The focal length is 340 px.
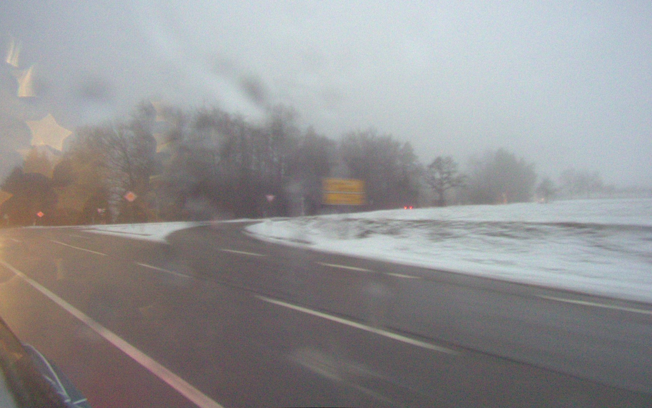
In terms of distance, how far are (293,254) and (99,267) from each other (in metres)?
6.24

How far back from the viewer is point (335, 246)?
50.7 ft

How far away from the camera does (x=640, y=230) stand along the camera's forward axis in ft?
35.3

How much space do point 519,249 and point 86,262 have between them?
1476 centimetres

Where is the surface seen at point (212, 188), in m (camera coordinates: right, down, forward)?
(-18.68, -2.45, 58.50)

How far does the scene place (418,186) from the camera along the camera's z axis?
187ft

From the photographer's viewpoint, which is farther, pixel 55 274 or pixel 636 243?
pixel 636 243

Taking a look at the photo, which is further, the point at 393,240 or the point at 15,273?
the point at 393,240

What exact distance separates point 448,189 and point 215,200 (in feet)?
138

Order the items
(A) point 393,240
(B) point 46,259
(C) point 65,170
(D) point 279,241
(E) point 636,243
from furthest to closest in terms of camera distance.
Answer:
(C) point 65,170 → (D) point 279,241 → (A) point 393,240 → (B) point 46,259 → (E) point 636,243

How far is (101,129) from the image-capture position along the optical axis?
64614 millimetres

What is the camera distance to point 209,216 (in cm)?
6508

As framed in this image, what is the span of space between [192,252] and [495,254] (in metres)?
11.8

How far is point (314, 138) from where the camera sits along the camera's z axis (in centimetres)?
1730

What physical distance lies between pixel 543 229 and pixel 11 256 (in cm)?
1976

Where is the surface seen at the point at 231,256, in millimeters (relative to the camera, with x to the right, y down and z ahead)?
(-3196, 1858, 12077)

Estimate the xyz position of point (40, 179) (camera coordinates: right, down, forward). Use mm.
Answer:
(-61414, -5047, 74262)

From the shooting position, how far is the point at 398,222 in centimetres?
1856

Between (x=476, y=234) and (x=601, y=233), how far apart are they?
4134 millimetres

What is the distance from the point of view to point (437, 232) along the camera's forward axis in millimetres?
15856

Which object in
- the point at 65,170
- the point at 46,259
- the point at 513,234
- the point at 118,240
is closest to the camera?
the point at 46,259

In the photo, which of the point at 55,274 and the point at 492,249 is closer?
the point at 55,274

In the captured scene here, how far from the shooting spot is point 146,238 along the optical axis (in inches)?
816
